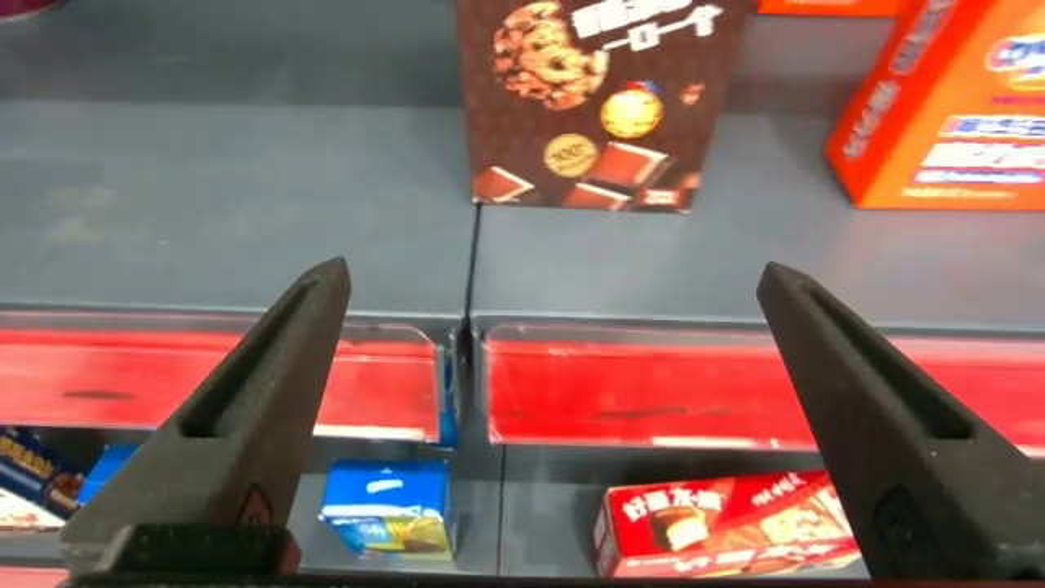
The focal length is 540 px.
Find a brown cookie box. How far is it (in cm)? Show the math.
Position in the image: (588, 98)
Endpoints: (466, 106), (720, 106)
Apparent size = 720 − 466 = 254 px
True size ≈ 9.3 cm
Depth = focal length × true size ÷ apparent size = 540 × 9.3 ÷ 254 = 19.8 cm
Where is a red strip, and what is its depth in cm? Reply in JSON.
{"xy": [653, 392], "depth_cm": 19.5}
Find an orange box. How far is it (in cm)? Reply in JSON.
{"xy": [947, 98], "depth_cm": 19.5}
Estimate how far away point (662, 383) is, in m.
0.193
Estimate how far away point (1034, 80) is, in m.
0.190
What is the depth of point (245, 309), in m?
0.199
